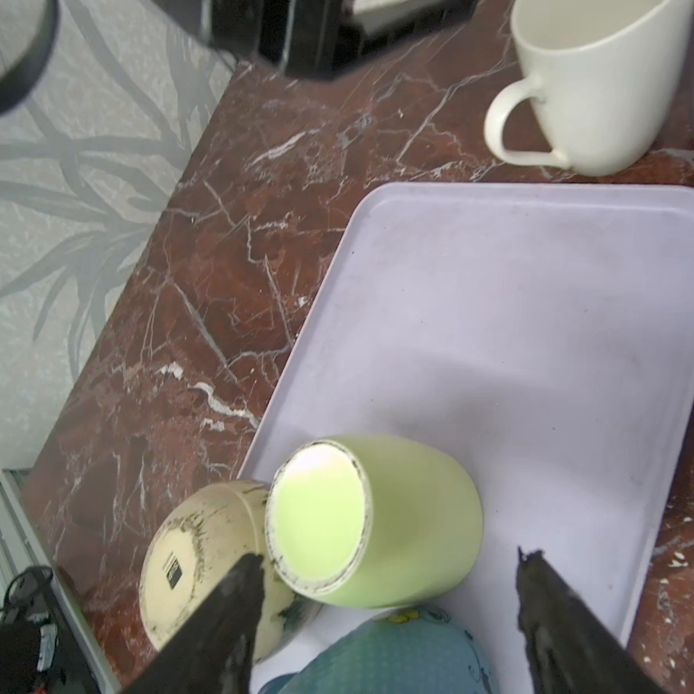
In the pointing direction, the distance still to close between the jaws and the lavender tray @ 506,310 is 185mm.
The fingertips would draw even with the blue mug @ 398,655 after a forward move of 35mm.
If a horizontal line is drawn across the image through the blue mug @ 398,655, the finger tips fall above it.
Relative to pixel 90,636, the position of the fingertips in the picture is higher.
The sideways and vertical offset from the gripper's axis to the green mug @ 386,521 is 2mm right and 44mm down.
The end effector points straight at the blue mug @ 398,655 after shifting 7mm right and 101mm down.
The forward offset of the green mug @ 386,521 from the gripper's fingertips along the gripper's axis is 52mm.
